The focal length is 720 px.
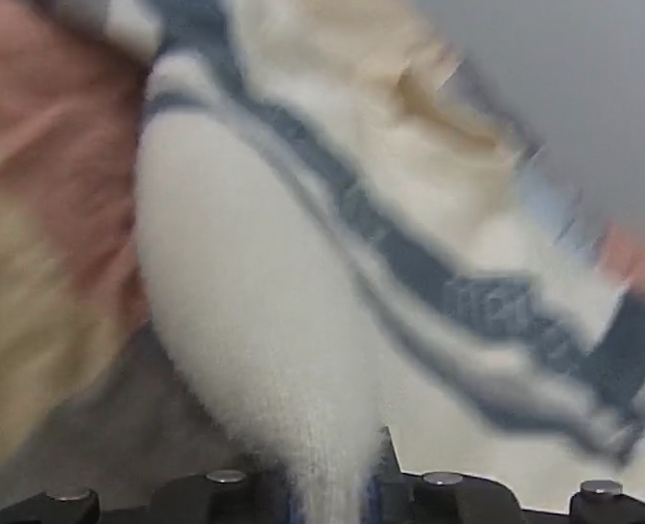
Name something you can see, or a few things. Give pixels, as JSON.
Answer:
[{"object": "cream sweater", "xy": [241, 250]}]

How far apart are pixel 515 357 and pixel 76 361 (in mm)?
346

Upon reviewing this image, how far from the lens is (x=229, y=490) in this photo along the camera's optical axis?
10.2 centimetres

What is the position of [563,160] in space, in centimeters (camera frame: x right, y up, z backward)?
(62.7, 26.7, -182.0)

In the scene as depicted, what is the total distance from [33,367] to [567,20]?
1658 mm

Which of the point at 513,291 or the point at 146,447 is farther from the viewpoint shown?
the point at 513,291

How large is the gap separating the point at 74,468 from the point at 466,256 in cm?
39.2

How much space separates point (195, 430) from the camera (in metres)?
0.360

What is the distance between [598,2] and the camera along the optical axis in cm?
161.3

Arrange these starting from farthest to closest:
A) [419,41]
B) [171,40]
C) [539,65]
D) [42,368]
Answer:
[539,65], [419,41], [171,40], [42,368]

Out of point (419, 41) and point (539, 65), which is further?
point (539, 65)

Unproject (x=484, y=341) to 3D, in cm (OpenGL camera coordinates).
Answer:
(12.3, -6.0, -54.2)

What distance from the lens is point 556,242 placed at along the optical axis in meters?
0.738

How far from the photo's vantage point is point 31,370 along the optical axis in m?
0.321

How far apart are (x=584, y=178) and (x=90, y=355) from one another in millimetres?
1698

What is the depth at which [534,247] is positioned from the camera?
0.692m

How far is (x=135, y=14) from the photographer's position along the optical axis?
44.5cm

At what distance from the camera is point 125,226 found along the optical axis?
41.6cm
